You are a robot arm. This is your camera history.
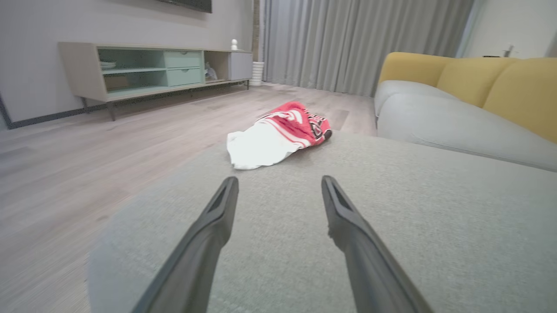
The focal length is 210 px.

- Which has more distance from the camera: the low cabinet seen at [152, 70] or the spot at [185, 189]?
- It would be the low cabinet seen at [152, 70].
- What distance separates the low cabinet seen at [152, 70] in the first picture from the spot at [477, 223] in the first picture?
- It comes to 2114 mm.
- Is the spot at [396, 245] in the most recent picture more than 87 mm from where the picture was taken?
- yes
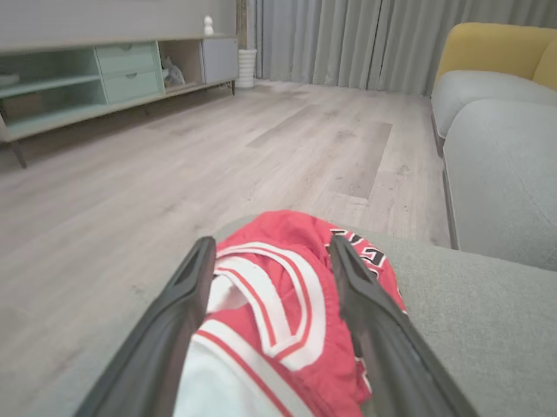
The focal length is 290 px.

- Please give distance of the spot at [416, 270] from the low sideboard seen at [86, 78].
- 1831 mm or so.
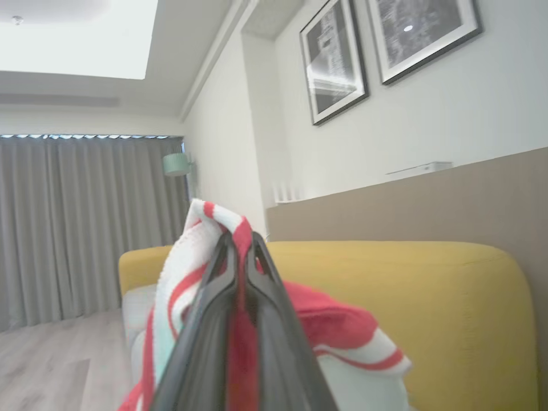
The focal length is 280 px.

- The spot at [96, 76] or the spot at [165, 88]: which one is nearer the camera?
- Looks like the spot at [96, 76].
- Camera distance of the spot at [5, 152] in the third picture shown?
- Approximately 2592 mm.
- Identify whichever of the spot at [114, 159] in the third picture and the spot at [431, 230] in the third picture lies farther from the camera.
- That would be the spot at [114, 159] in the third picture.
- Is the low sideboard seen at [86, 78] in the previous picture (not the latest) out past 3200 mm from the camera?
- no
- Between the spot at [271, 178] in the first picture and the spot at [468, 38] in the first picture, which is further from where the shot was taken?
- Probably the spot at [468, 38] in the first picture.
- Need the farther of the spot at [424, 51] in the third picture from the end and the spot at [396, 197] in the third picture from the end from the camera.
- the spot at [424, 51] in the third picture from the end
